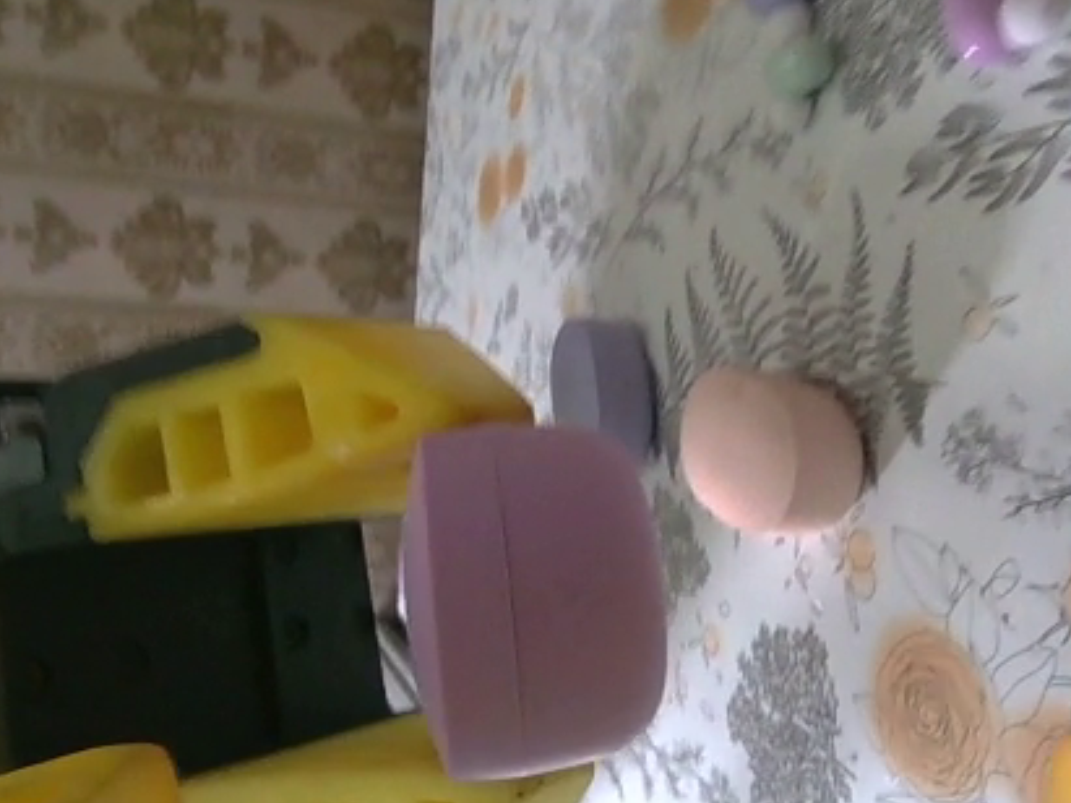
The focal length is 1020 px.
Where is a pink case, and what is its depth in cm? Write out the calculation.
Location: (532, 572)
Endpoints: (508, 427), (560, 767)
Apparent size = √((560 - 508)² + (767 - 427)²) = 344 px
Actual size ≈ 3.6 cm
Distance from the camera = focal length × actual size / apparent size = 1020 × 3.6 / 344 = 10.7 cm
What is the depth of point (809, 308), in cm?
28.4
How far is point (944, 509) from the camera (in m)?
0.234
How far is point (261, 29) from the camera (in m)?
0.708
